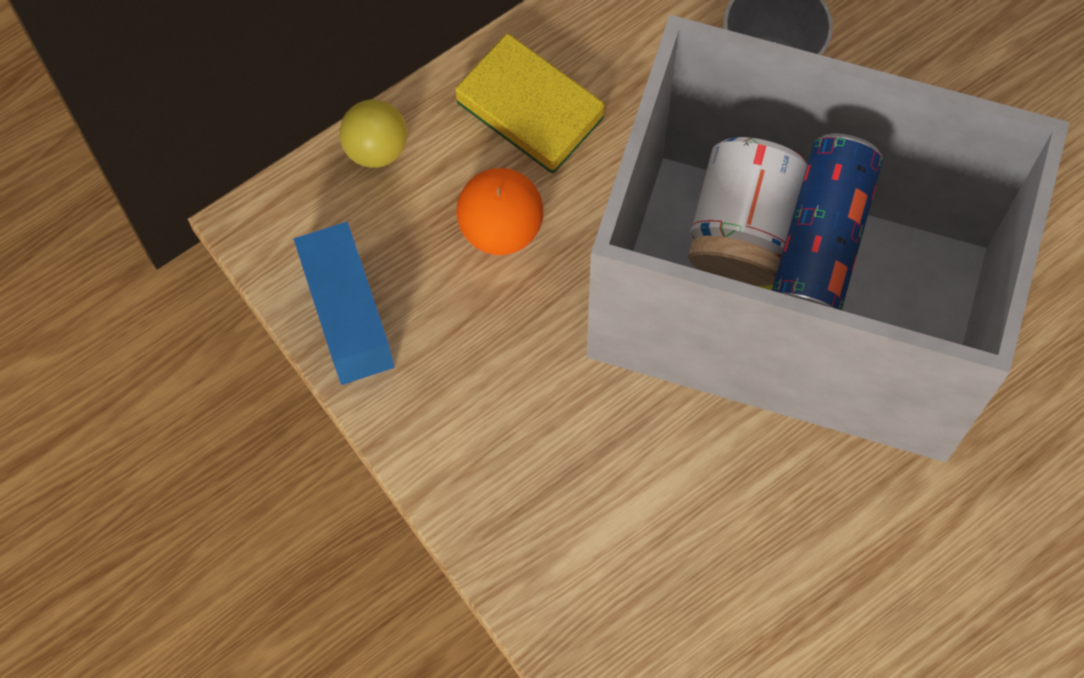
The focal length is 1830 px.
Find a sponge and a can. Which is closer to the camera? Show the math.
Sponge: pixel (529, 102), depth ~ 154.4 cm
Can: pixel (829, 220), depth ~ 132.5 cm
Comparison: 132.5 < 154.4
Closer: can
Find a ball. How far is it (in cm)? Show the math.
Location: (373, 133)
Edges: (373, 100), (373, 167)
Apparent span = 167 - 100 = 67 px
Actual span ~ 5.5 cm
Depth = focal length * actual span / apparent span = 1830 * 5.5 / 67 = 150.2 cm
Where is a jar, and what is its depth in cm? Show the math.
Location: (746, 209)
Edges: (700, 196), (790, 221)
Apparent span = sqrt((790 - 700)**2 + (221 - 196)**2) = 93 px
Actual span ~ 7.0 cm
Depth = focal length * actual span / apparent span = 1830 * 7.0 / 93 = 137.7 cm
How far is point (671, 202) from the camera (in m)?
1.54
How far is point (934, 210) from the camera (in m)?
1.49
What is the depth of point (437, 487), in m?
1.46
